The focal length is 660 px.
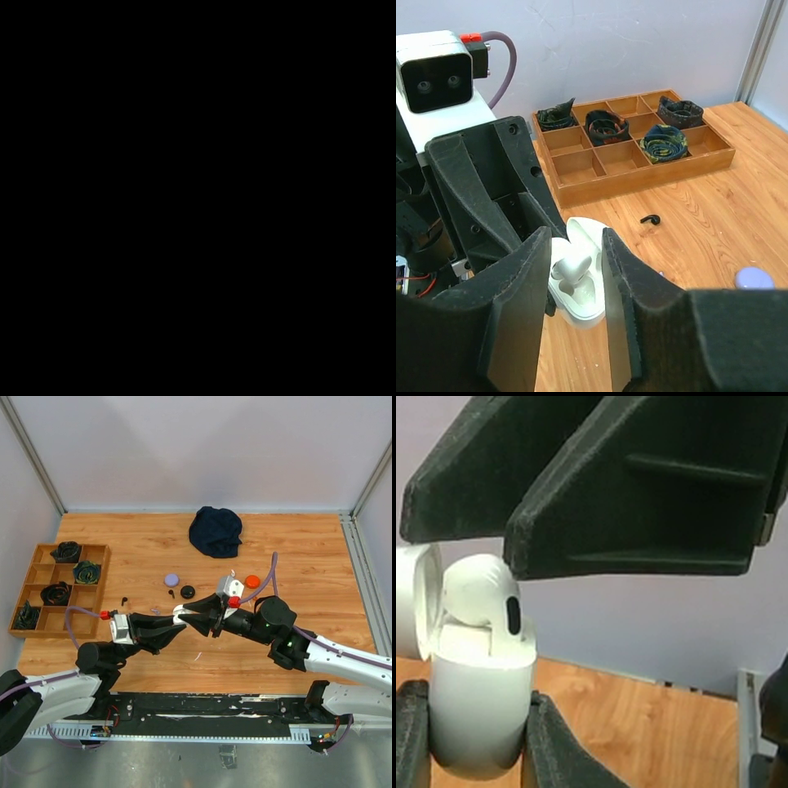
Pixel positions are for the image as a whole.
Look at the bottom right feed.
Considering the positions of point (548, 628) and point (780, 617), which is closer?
point (780, 617)

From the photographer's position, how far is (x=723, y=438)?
169 mm

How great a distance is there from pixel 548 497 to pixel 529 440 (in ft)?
0.15

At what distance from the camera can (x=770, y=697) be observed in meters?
0.49

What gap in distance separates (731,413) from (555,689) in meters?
0.56

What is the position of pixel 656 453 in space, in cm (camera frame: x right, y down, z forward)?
(1.3, -3.0, 14.7)

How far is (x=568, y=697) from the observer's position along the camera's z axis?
0.69 m

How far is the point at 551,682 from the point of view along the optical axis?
0.72m

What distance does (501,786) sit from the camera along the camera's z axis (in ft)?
1.72

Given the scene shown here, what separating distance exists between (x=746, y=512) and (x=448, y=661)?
3.57 inches

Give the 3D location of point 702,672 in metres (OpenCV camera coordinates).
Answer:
(0.136, 0.102, 0.855)

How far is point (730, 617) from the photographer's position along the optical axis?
82.7 cm

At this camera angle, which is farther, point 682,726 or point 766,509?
point 682,726

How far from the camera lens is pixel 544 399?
164 mm

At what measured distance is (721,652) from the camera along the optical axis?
2.766 ft

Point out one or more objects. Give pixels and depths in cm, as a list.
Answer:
- small white plastic charging case [478,699]: 11.7 cm
- white glossy earbud [484,595]: 12.6 cm

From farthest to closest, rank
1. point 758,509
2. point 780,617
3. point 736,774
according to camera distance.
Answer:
point 780,617 > point 736,774 > point 758,509

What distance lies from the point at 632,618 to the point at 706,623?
89mm
